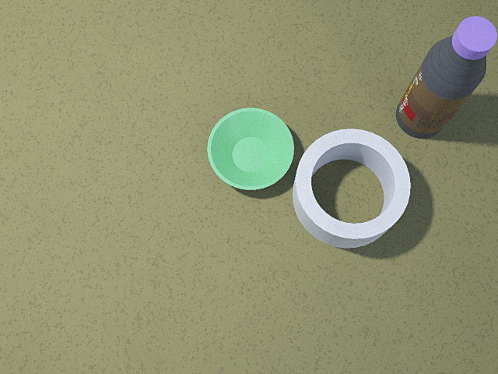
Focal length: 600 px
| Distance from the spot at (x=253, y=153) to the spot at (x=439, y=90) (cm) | 18.8 |
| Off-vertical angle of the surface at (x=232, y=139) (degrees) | 47 |
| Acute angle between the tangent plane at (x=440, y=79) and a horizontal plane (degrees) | 70 |
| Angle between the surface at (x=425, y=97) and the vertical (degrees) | 0 |
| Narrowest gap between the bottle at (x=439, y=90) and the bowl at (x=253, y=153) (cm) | 11.1 |
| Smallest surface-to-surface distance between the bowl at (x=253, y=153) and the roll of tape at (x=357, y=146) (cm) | 0.8 |
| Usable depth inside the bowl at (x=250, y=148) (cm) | 1.9 |
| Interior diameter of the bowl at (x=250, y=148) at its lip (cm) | 7.7 |
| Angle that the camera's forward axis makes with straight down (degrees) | 16 |
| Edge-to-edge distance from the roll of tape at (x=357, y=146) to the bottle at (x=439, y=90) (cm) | 4.0 |
